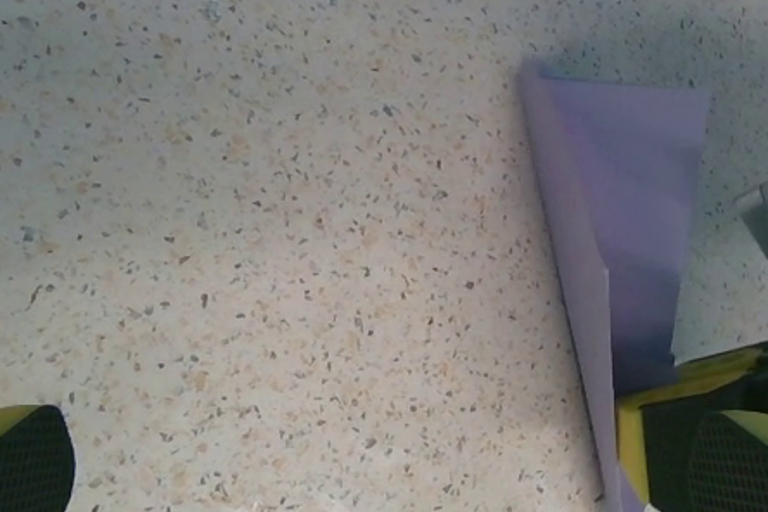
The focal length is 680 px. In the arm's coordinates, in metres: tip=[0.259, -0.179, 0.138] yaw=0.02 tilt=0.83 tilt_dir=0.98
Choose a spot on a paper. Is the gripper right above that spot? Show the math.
Paper: at (614, 146)
Going straight down, the gripper lands at: (156, 373)
Gap right in the image ≈ 0.200 m
Gap up in the image ≈ 0.096 m
Image right, in the arm's axes = (cos(yaw), sin(yaw)) = (cos(0.02), sin(0.02)) = (1.000, 0.020)
Image up, in the arm's axes = (-sin(yaw), cos(yaw)) = (-0.020, 1.000)
Move = gap right · image right + gap up · image up = 0.200 · (1.000, 0.020) + 0.096 · (-0.020, 1.000) = (0.198, 0.100) m
New position = tip + move = (0.259, -0.179) + (0.198, 0.100) = (0.457, -0.079) m
Length of the move = √(0.198² + 0.100²) = 0.222 m
Lined up (within 0.02 m)? 0.222 ≥ 0.02, so no
